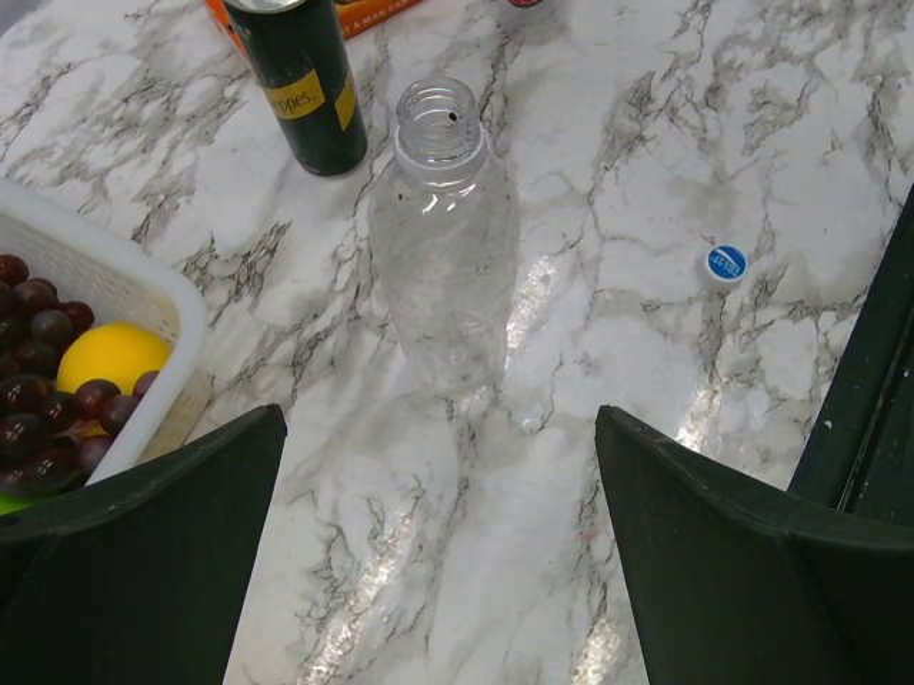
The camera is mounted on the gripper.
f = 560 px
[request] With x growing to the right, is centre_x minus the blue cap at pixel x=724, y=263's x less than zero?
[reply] Yes
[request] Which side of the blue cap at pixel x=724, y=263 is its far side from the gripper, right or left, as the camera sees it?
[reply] Right
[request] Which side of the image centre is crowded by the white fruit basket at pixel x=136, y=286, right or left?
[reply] Left
